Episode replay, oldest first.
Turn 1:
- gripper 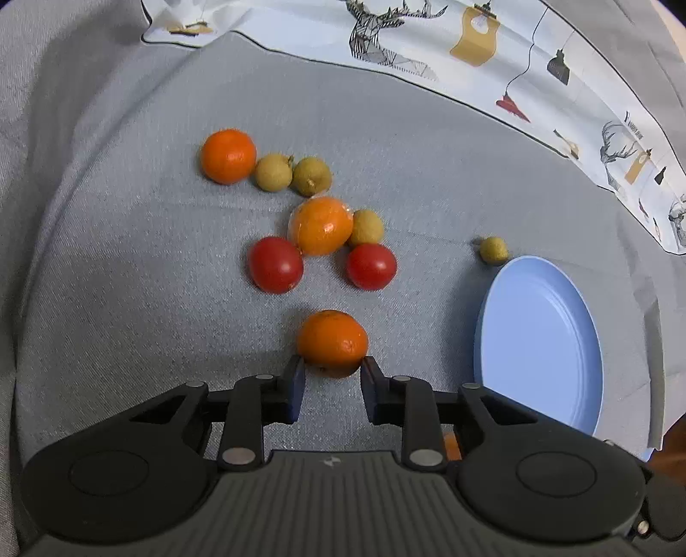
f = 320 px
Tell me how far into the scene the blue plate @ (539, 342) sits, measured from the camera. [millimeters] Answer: 249 mm.
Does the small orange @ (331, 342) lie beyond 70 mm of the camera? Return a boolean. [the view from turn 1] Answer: True
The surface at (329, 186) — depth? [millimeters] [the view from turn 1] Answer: 217 mm.
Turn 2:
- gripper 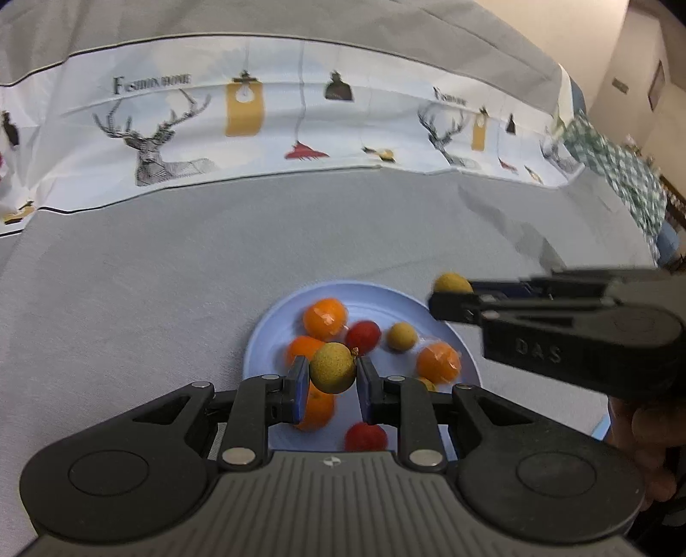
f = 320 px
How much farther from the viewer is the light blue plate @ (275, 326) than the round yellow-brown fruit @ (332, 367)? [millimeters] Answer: 118 mm.
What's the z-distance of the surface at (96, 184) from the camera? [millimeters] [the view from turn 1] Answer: 168 mm.
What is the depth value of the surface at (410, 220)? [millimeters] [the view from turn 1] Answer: 250 mm.
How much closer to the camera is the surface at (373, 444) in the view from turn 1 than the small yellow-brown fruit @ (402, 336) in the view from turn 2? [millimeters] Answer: 101 mm.
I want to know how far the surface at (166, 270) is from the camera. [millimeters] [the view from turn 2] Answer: 290 mm.
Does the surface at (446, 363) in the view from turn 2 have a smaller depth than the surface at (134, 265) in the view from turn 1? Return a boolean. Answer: False
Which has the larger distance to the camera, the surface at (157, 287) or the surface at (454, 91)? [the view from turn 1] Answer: The surface at (454, 91).
